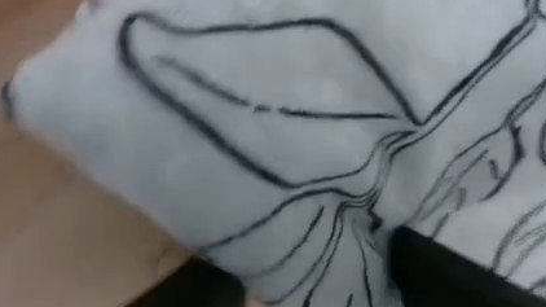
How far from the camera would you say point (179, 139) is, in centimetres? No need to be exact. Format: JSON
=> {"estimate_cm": 7}
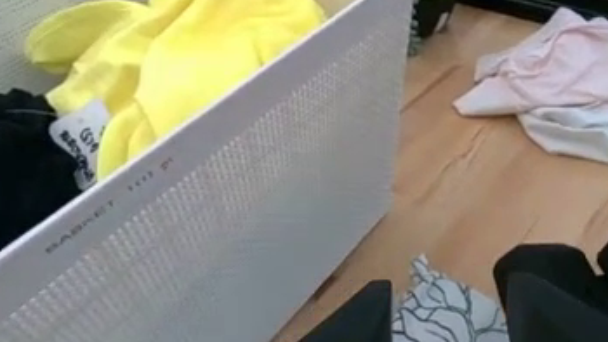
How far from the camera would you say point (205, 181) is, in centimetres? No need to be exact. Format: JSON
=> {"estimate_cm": 26}
